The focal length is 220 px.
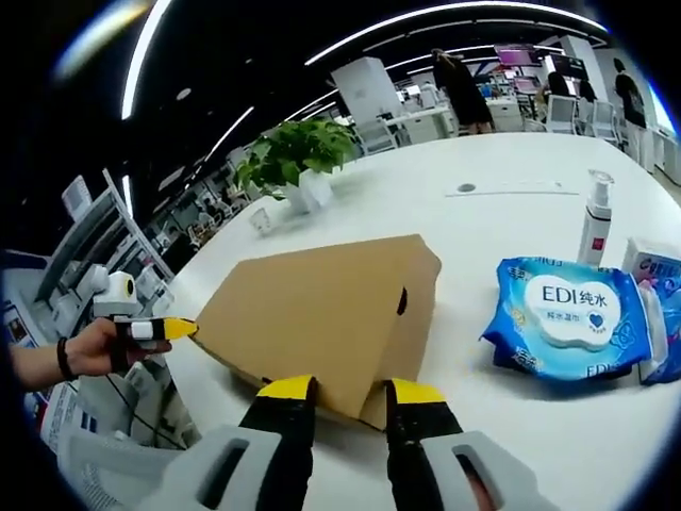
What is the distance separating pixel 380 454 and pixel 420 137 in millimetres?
3263

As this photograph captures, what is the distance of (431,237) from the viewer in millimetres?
337

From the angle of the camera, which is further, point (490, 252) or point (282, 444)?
point (490, 252)

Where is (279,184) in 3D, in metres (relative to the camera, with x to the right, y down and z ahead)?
(-0.207, -0.257, 0.594)

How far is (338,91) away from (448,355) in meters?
6.008

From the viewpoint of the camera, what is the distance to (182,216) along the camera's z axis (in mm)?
4610

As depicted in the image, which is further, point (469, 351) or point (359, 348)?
point (469, 351)

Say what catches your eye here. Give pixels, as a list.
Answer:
- blue wet wipes pack (564,316)
- pump bottle (596,220)

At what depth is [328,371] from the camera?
0.393 ft

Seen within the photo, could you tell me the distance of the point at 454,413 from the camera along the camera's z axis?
0.482 ft

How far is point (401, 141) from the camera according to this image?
2.885 meters

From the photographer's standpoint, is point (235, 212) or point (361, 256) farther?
point (235, 212)

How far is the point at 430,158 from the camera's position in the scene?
25.74 inches

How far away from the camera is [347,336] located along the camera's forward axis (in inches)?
5.18

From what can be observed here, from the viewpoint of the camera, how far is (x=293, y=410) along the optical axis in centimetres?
7.6

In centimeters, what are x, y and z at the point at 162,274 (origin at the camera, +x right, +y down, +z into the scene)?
(-179.7, 0.4, 159.5)

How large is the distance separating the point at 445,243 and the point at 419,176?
0.335 meters

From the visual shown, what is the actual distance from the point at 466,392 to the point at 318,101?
6.424 m
